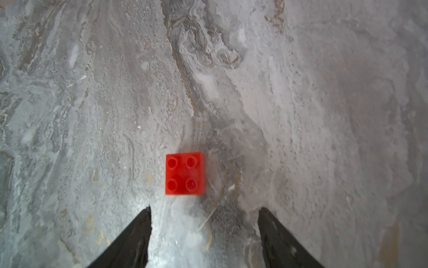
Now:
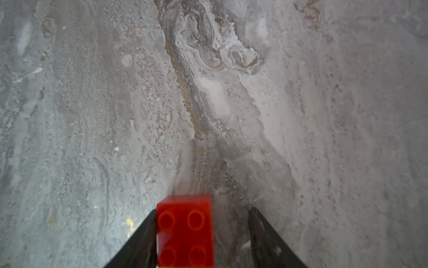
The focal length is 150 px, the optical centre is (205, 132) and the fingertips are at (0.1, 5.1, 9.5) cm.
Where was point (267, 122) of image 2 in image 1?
[246, 101]
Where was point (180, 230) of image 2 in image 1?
[181, 168]
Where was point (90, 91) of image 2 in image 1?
[120, 88]
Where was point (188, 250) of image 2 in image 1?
[185, 180]
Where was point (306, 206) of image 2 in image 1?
[274, 158]
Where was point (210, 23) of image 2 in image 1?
[204, 35]
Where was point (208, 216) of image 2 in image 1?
[199, 160]
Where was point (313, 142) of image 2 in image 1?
[279, 113]
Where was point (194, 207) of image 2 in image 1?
[190, 154]
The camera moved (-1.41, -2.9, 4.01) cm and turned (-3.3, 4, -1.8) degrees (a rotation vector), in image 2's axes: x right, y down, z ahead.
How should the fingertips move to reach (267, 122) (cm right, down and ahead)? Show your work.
In image 1: (246, 101)
Lens distortion: small
With the camera's turn undone = (246, 101) rotated by (3.3, -4, 1.8) degrees = (236, 94)
Disparity in x = 236 − 267 = -31 px
Pixels from centre = 236 − 205 = 31 px
Depth = (focal length × move right − pixels from centre × move ahead) ÷ disparity = (150 × (-1.41) − 31 × 4.01) ÷ (-31) = (-211.5 − 124.31) ÷ (-31) = -335.81 ÷ (-31) = 10.8 cm
Right of the camera = (x − centre x) × depth ÷ focal length = (267 − 205) × 10.8 ÷ 150 = 4.5 cm
Down from the camera = (y − centre y) × depth ÷ focal length = (122 − 132) × 10.8 ÷ 150 = -0.7 cm
Offset = (right, down, depth) − fingertips = (4.5, -0.7, 10.8) − (0.1, 5.1, 9.5) = (4.4, -5.8, 1.3) cm
Between the fingers? no
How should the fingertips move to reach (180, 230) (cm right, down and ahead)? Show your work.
In image 1: (181, 168)
Lens distortion: small
With the camera's turn undone = (181, 168) rotated by (3.3, -4, 1.8) degrees = (169, 158)
Disparity in y = 158 − 230 = -72 px
Pixels from centre = 158 − 132 = 26 px
Depth = (focal length × move down − pixels from centre × move ahead) ÷ disparity = (150 × (-2.9) − 26 × 4.01) ÷ (-72) = (-435 − 104.26) ÷ (-72) = -539.26 ÷ (-72) = 7.5 cm
Right of the camera ≈ -1.2 cm
Down from the camera ≈ 4.6 cm
Offset = (right, down, depth) − fingertips = (-1.2, 4.6, 7.5) − (0.1, 5.1, 9.5) = (-1.3, -0.5, -2.0) cm
Between the fingers? maybe
